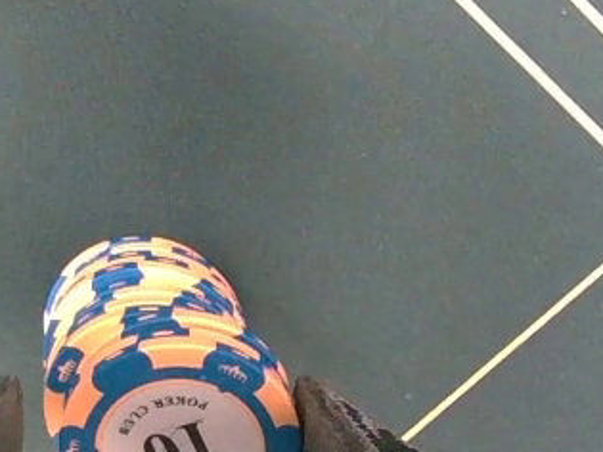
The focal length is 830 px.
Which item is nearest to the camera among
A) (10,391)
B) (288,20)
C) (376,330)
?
(10,391)

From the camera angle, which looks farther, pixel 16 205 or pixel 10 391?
pixel 16 205

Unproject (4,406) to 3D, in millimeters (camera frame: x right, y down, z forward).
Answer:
(-46, 28, 122)

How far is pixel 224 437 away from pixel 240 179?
0.180 feet

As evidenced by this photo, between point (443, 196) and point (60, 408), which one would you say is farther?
point (443, 196)

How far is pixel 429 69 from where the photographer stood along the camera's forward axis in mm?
161

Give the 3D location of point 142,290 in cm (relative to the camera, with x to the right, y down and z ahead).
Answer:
(-2.8, 1.1, 14.3)

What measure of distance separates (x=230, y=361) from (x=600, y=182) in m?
0.087

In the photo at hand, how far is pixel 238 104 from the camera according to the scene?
0.158m

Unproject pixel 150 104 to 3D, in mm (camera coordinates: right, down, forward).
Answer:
(-29, -23, 156)

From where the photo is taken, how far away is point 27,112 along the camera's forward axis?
15.3 centimetres

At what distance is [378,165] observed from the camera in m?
0.166

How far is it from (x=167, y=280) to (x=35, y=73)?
0.046 metres

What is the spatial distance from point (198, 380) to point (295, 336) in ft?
0.176

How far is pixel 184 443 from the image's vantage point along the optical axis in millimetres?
127

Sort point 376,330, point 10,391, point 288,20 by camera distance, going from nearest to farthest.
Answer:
point 10,391 → point 288,20 → point 376,330

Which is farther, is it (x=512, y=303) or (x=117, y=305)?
(x=512, y=303)

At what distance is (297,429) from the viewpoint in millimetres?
133

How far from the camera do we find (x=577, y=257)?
7.03 inches

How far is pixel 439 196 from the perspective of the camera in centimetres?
17.0

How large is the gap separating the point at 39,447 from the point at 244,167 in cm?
8.0

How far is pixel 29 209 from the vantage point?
160 millimetres
